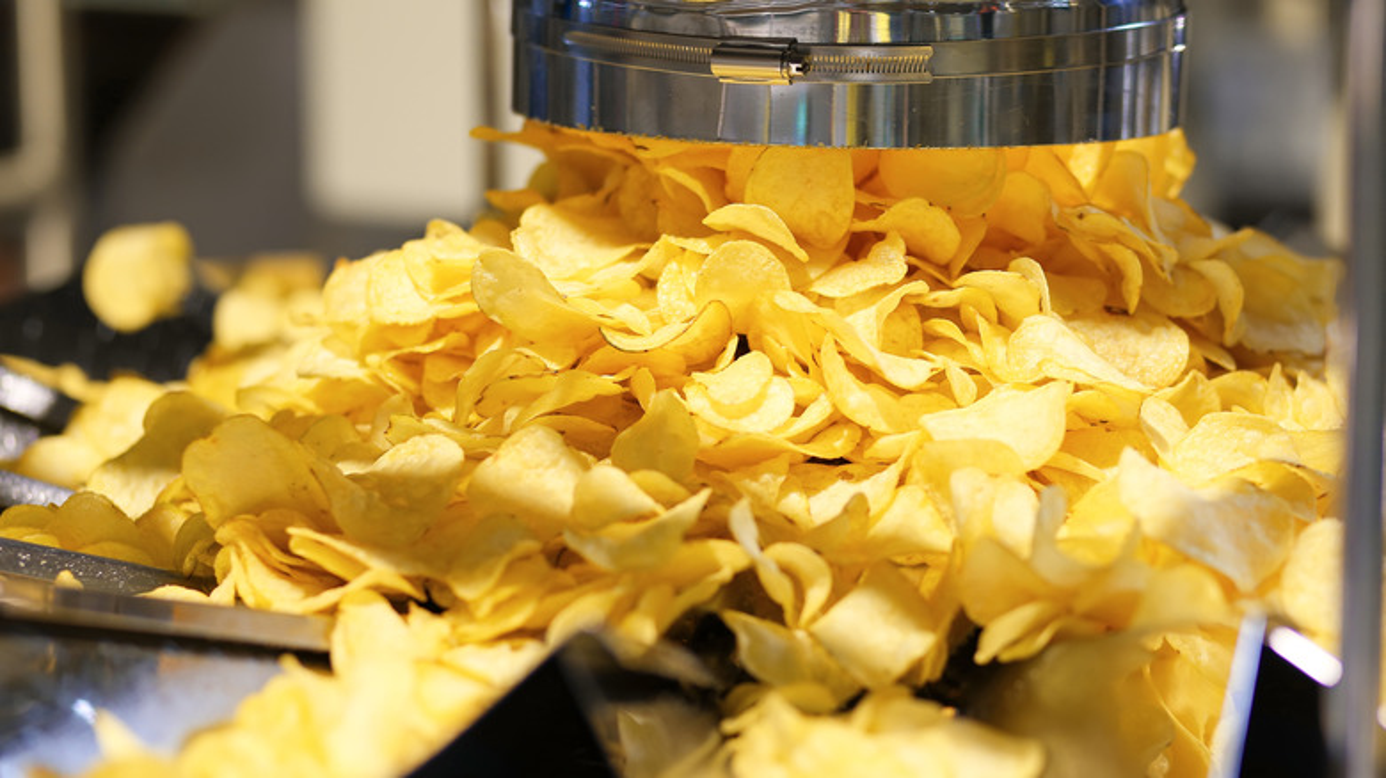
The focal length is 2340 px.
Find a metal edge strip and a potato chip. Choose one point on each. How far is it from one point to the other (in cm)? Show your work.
Metal edge strip: pixel (862, 54), depth ≈ 88.6 cm
Potato chip: pixel (1210, 521), depth ≈ 80.6 cm
Difference across the image ≈ 20.7 cm
Depth difference = 88.6 − 80.6 = 8.0 cm
Total distance = √(difference across the image² + depth difference²) = √(20.7² + 8.0²) = 22.2 cm
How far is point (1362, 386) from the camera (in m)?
0.696
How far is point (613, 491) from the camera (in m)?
0.819
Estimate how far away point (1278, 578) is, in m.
0.814
